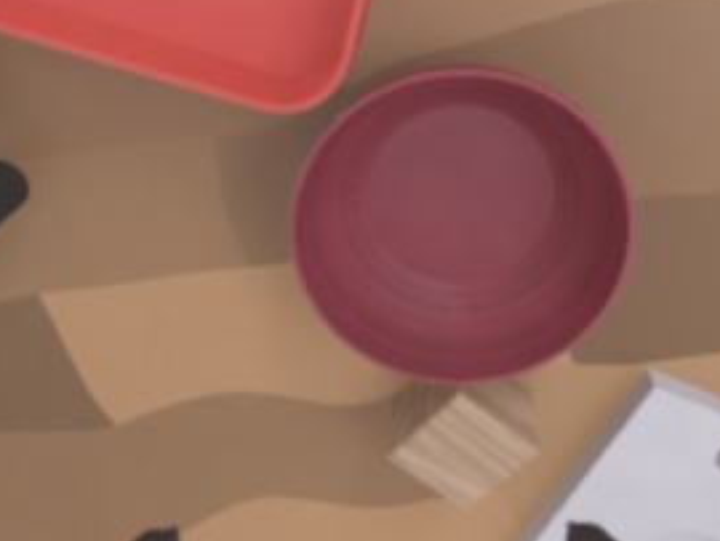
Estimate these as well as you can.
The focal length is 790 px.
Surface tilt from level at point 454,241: 0°
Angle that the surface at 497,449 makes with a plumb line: 89°
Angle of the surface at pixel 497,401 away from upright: 0°
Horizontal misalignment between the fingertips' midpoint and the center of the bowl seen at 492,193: 3.2cm
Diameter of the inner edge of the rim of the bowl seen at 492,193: 9.9cm
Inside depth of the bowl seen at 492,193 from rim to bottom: 3.5cm
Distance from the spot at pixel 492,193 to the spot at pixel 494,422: 7.8cm
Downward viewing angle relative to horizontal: 62°
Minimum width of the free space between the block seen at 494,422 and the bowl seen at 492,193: 0.5cm
